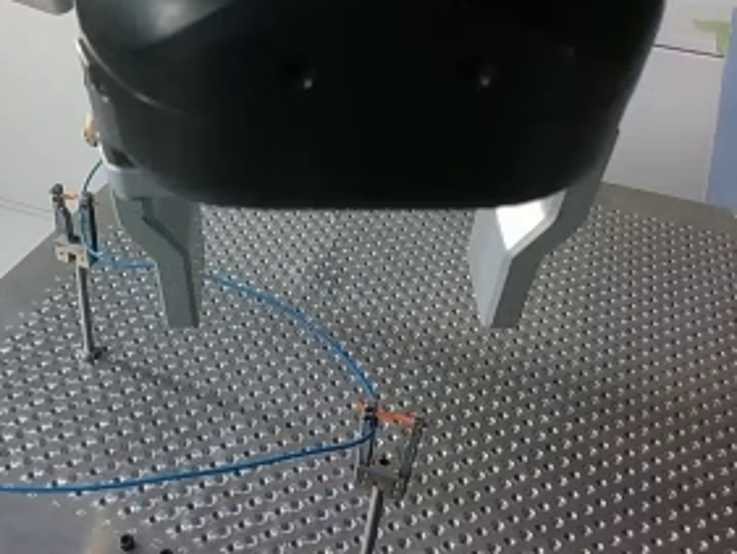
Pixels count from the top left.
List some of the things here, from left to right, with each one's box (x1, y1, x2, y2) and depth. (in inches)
- metal clamp stand: [50, 184, 102, 362]; 24.7 in
- metal clamp stand: [357, 404, 425, 554]; 18.2 in
- white cabinet: [606, 47, 724, 202]; 53.8 in

